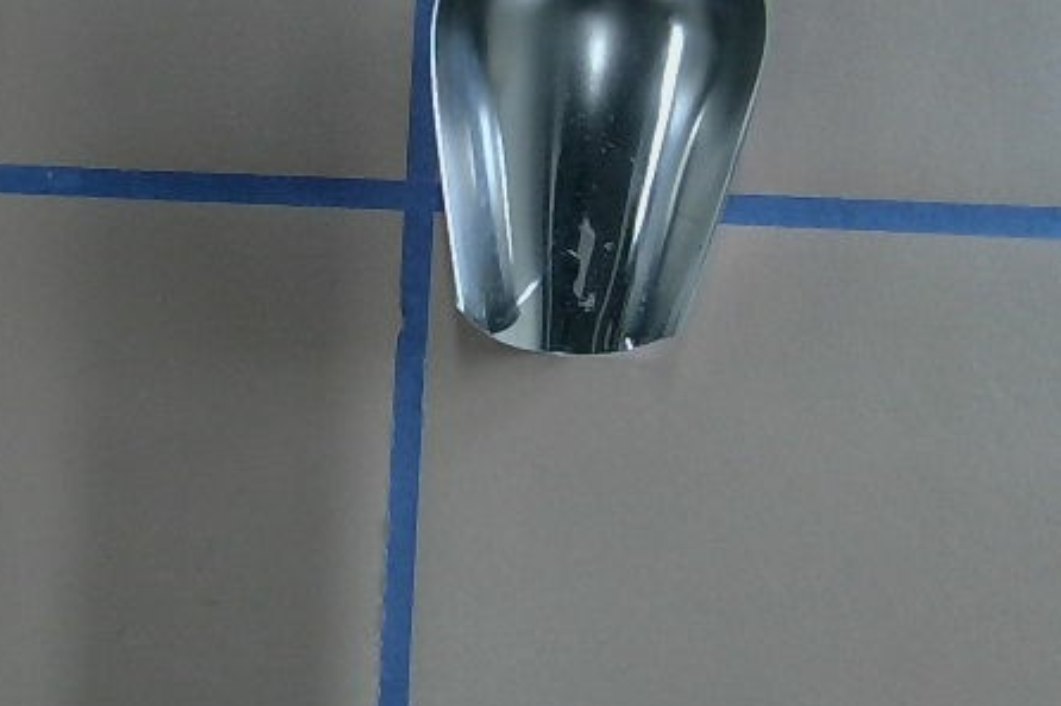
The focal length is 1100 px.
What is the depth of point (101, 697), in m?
0.368
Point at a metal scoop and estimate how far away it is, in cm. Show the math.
Position in the image: (598, 51)
Endpoints: (434, 23), (764, 23)
Size in the image = 764 − 434 = 330 px
Real size ≈ 9.4 cm
Depth = focal length × real size ÷ size in the image = 1100 × 9.4 ÷ 330 = 31.3 cm
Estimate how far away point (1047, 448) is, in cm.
34.4
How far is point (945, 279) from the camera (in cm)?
34.7
